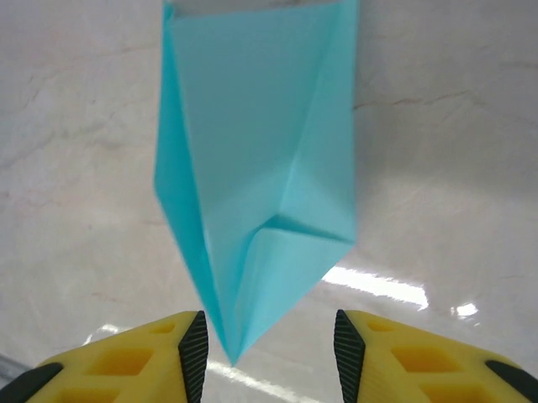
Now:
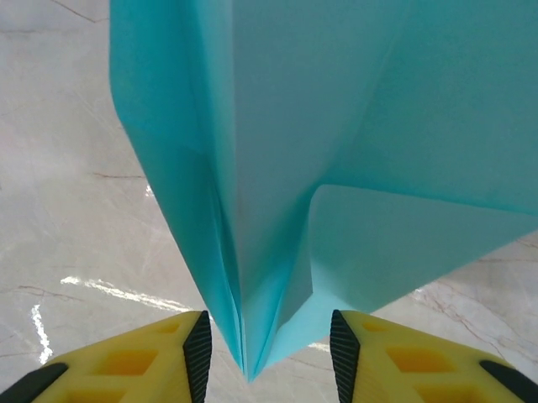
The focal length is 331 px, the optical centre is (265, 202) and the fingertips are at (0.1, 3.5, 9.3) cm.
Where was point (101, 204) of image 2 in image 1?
[144, 240]
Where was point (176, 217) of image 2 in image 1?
[187, 247]
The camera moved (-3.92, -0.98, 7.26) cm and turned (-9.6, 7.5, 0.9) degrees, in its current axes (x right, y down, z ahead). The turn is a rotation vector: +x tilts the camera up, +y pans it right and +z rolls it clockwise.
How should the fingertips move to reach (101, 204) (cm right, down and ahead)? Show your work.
Match in image 1: (144, 240)
Lens distortion: small
Without the rotation = (144, 240) rotated by (9.6, -7.5, -0.9) degrees = (93, 187)
Disparity in y = 187 - 204 = -17 px
Pixels from centre = 187 - 202 = -15 px
Depth = (focal length * move down - pixels from centre * move ahead) / disparity = (331 * (-0.98) - (-15) * 7.26) / (-17) = (-324.38 - (-108.9)) / (-17) = -215.48 / (-17) = 12.7 cm
Right of the camera = (x - centre x) * depth / focal length = (101 - 265) * 12.7 / 331 = -6.3 cm
Down from the camera = (y - centre y) * depth / focal length = (204 - 202) * 12.7 / 331 = 0.1 cm
From the fingertips = (right, down, depth) - fingertips = (-6.3, 0.1, 12.7) - (0.1, 3.5, 9.3) = (-6.4, -3.4, 3.4) cm
Would closing now pinch that exact spot? no
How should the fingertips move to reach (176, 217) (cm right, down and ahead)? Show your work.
Match in image 1: (187, 247)
Lens distortion: small
Without the rotation = (187, 247) rotated by (9.6, -7.5, -0.9) degrees = (141, 193)
Disparity in x = 141 - 176 = -35 px
Pixels from centre = 141 - 265 = -124 px
Depth = (focal length * move right - pixels from centre * move ahead) / disparity = (331 * (-3.92) - (-124) * 7.26) / (-35) = (-1297.52 - (-900.24)) / (-35) = -397.28 / (-35) = 11.4 cm
Right of the camera = (x - centre x) * depth / focal length = (176 - 265) * 11.4 / 331 = -3.1 cm
Down from the camera = (y - centre y) * depth / focal length = (217 - 202) * 11.4 / 331 = 0.5 cm
From the fingertips = (right, down, depth) - fingertips = (-3.1, 0.5, 11.4) - (0.1, 3.5, 9.3) = (-3.2, -3.0, 2.1) cm
Would closing now pinch that exact spot? no
